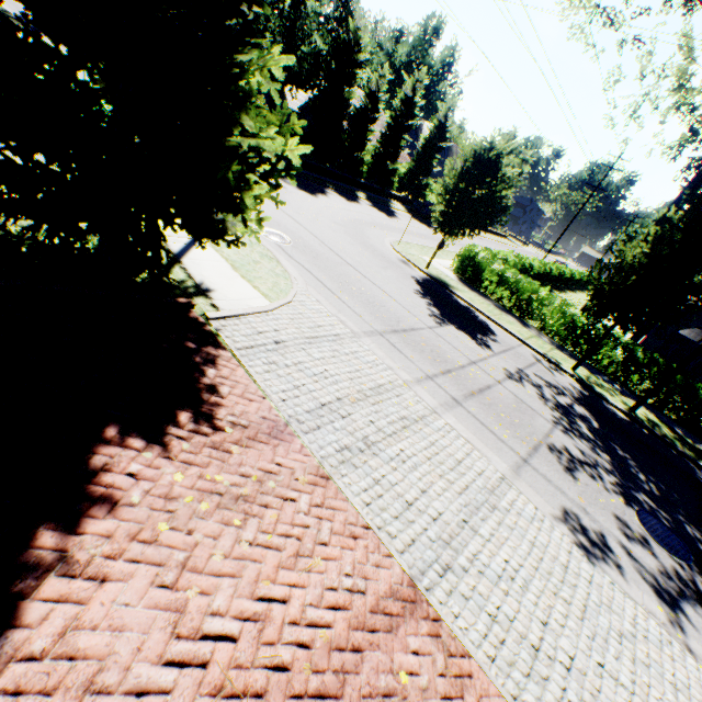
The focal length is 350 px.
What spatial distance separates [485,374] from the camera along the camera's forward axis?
1030 centimetres

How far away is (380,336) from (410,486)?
4.63 metres

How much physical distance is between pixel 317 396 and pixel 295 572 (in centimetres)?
303

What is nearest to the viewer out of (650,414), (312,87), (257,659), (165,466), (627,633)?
(257,659)

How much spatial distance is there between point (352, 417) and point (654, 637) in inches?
213

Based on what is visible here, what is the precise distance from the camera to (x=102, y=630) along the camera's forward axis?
2518mm

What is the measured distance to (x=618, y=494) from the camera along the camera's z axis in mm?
7961

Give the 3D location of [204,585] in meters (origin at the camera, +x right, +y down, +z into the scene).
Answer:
(-1.29, 2.06, 3.08)

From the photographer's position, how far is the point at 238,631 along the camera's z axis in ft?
9.63

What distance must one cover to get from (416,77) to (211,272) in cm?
3391

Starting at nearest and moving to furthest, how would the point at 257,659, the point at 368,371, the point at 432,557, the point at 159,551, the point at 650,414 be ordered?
the point at 257,659, the point at 159,551, the point at 432,557, the point at 368,371, the point at 650,414

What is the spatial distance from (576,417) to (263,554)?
10.4m

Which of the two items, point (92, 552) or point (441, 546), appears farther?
point (441, 546)

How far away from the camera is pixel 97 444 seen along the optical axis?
3.62 m

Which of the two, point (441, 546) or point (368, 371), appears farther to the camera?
point (368, 371)

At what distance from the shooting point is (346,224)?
18688 millimetres

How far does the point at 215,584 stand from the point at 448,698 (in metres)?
2.49

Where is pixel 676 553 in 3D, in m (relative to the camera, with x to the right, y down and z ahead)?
(6.53, 4.06, 7.05)

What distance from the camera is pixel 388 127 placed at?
108 ft

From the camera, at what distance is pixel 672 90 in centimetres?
1567

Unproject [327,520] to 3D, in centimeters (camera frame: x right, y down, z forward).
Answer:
(-29, 210, 436)

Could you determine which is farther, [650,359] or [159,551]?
[650,359]

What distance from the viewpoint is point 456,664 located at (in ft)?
12.1
